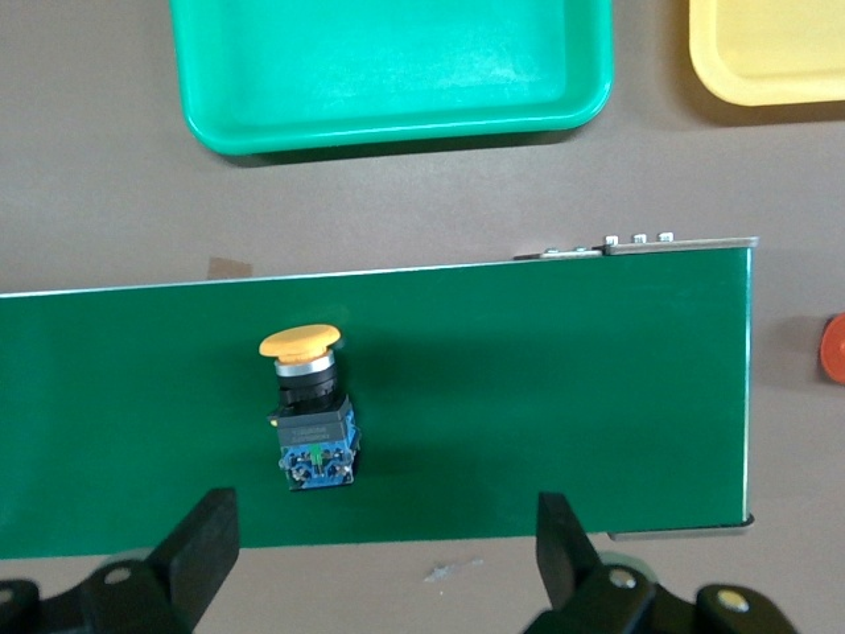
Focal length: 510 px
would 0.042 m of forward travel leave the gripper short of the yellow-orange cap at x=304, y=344 Yep
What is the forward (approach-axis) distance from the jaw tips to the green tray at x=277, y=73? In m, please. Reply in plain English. The remaining forward travel before the fingers are even with the green tray at x=277, y=73 is 0.180 m.
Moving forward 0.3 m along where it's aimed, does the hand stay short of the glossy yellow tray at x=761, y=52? Nope
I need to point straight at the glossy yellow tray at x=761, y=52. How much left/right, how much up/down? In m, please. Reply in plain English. The in-plane displacement between the gripper axis and the glossy yellow tray at x=761, y=52 amounts to 0.216 m right and 0.204 m up.
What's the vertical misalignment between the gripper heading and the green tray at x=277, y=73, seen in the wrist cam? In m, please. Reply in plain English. For the arm to point straight at the green tray at x=277, y=73, its up/down shift in the gripper's own frame is 0.195 m up.
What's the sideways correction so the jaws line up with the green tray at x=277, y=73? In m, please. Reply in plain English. Centering the tool tip on the green tray at x=277, y=73 calls for a sideways translation of 0.080 m left.
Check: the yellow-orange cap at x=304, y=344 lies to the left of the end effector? Yep
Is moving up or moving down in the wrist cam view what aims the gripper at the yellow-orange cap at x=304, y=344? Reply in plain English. Aiming the end effector at the yellow-orange cap at x=304, y=344 requires, in the camera image, a move up.
